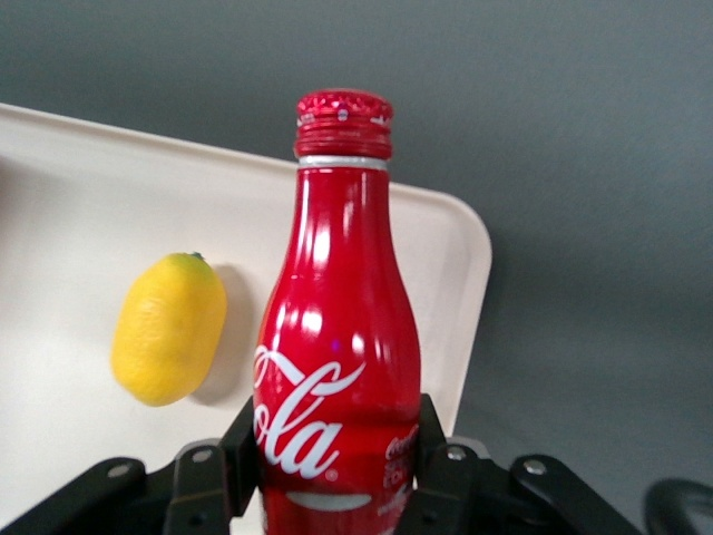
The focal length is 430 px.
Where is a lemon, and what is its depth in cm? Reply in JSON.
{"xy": [172, 318], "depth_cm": 19.6}
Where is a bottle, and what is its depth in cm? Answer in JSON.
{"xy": [338, 357], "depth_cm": 10.8}
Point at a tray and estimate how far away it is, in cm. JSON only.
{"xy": [100, 200], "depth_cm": 26.1}
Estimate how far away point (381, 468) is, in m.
0.114
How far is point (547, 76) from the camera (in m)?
0.241
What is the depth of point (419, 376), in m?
0.124
